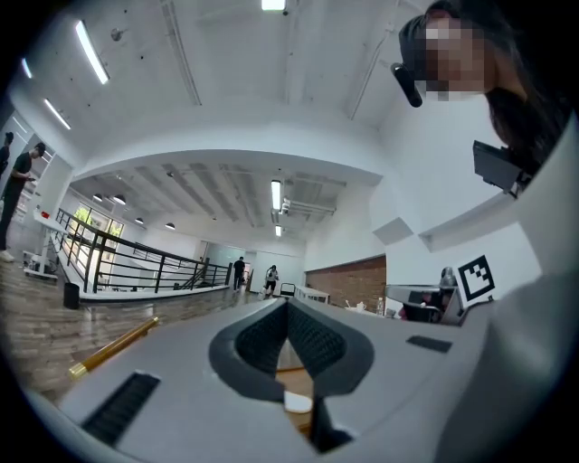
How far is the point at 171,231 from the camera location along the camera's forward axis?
19.268 ft

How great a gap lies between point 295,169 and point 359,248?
1.479 meters

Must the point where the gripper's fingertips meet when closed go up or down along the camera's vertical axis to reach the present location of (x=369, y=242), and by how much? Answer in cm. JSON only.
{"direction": "down", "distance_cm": 10.6}

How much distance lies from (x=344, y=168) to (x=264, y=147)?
823 mm

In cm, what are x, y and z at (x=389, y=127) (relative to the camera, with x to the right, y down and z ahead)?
(130.3, -132.2, 124.8)

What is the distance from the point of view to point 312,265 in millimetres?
4807

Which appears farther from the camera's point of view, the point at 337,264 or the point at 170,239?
the point at 170,239

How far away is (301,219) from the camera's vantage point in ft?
16.107

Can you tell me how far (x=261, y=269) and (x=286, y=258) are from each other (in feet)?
4.004

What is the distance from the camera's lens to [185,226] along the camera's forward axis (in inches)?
238.35

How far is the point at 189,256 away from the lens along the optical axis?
18.637 ft

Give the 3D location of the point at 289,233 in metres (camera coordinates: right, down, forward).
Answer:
(0.076, 0.127, 6.454)

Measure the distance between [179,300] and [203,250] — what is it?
3808 mm

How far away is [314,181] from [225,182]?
291.9cm

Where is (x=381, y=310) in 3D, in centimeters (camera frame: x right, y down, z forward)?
(90.4, 76.8, 105.1)

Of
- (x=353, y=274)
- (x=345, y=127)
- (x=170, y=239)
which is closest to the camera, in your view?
(x=345, y=127)

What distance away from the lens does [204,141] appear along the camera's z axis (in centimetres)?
124.5

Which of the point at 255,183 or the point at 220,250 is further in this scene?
the point at 220,250

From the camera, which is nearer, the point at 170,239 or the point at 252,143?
the point at 252,143

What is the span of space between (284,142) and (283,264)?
5445 millimetres

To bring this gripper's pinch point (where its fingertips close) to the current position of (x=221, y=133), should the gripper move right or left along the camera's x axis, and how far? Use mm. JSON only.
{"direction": "left", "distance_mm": 776}

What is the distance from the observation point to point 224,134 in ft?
4.218

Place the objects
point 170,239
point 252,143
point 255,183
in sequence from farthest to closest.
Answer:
point 170,239 → point 255,183 → point 252,143

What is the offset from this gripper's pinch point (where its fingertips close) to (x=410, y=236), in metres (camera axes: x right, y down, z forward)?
(1.088, -0.005, 0.865)

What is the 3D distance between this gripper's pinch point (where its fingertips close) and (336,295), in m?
3.119

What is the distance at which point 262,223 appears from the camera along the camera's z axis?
6504 millimetres

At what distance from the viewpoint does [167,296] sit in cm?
231.9
